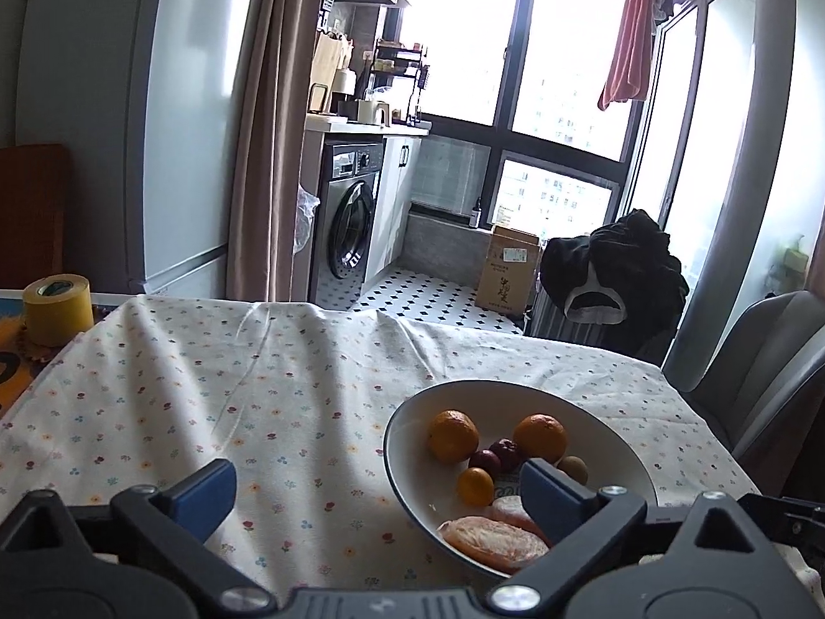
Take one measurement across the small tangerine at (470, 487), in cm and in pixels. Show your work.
Real span ≈ 2.7 cm
Edge pixels: (456, 487), (494, 487)
Span in the image = 494 − 456 = 38 px
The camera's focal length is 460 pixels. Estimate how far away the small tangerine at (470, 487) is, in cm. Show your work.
Distance from the camera = focal length × real span / span in the image = 460 × 2.7 / 38 = 32.7 cm
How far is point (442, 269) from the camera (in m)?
2.926
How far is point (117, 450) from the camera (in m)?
0.298
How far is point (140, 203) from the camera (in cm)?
83.7
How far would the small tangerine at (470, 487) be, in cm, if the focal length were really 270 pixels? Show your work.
Distance from the camera = focal length × real span / span in the image = 270 × 2.7 / 38 = 19.2 cm
